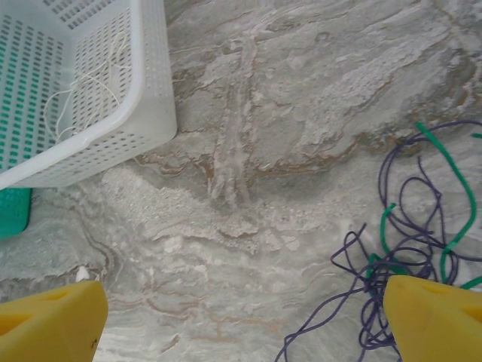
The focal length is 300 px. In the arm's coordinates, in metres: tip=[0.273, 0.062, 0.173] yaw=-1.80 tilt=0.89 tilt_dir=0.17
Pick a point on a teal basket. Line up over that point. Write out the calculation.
Teal basket: pixel (13, 199)
Going straight down, the gripper lands at: (334, 290)
Gap right in the picture ≈ -0.403 m
Gap up in the picture ≈ 0.123 m
Picture right, in the arm's axes = (cos(yaw), sin(yaw)) = (cos(-1.80), sin(-1.80)) = (-0.227, -0.974)
Picture up, in the arm's axes = (-sin(yaw), cos(yaw)) = (0.974, -0.227)
Move = gap right · picture right + gap up · picture up = -0.403 · (-0.227, -0.974) + 0.123 · (0.974, -0.227) = (0.211, 0.365) m
Goal = tip + move = (0.273, 0.062) + (0.211, 0.365) = (0.484, 0.427) m
Length of the move = √(0.211² + 0.365²) = 0.422 m
Lined up to begin with (within 0.02 m)? 0.422 ≥ 0.02, so no
